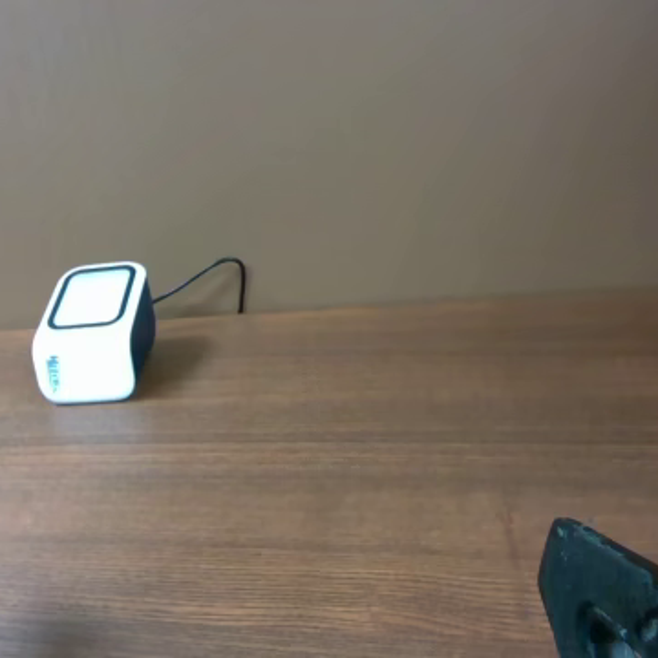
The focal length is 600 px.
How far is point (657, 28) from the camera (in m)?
0.482
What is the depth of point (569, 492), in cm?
34.6
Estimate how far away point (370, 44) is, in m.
0.517
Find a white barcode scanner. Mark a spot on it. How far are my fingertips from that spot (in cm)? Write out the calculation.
Where the fingertips would meet: at (254, 544), depth ≈ 9.5 cm
White barcode scanner: at (97, 329), depth ≈ 50.4 cm
Ahead = object depth − fingertip depth = 50.4 − 9.5 = 40.9 cm
Right of the fingertips ≈ -13.4 cm
Down from the fingertips ≈ -3.2 cm
Straight-line distance = √(ahead² + right² + down²) = √(40.9² + (-13.4)² + (-3.2)²) = 43.2 cm
